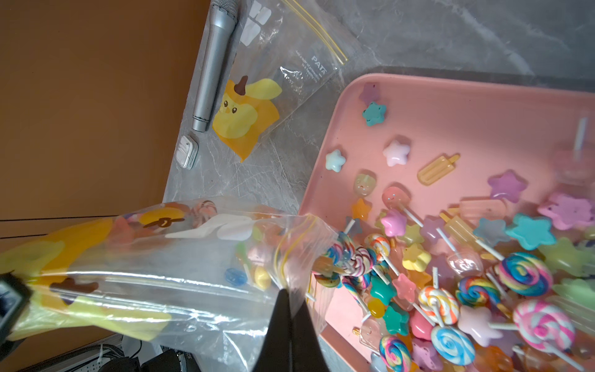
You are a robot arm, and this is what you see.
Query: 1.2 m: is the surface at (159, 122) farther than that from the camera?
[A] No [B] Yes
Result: A
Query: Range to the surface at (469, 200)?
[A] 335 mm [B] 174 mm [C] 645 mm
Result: B
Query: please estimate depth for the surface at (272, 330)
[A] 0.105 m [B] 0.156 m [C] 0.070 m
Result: C
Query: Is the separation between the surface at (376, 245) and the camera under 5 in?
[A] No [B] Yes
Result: A
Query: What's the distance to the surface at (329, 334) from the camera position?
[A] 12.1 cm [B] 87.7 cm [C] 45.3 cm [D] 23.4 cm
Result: D
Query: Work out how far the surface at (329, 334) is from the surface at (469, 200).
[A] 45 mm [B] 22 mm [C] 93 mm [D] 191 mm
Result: D
